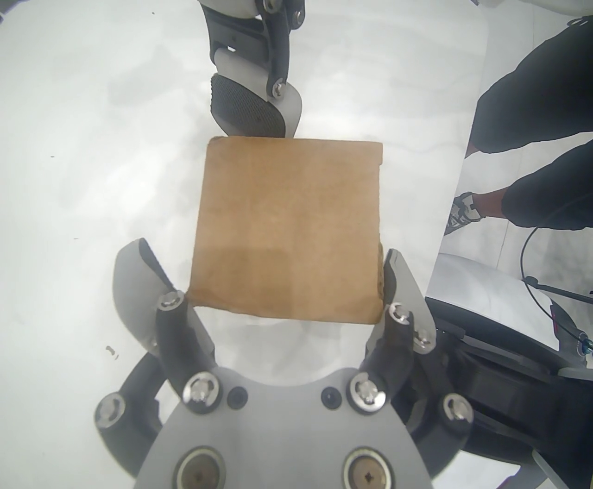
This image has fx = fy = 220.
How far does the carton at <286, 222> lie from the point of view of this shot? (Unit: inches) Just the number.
3.9
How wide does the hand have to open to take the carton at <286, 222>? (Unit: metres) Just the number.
0.081
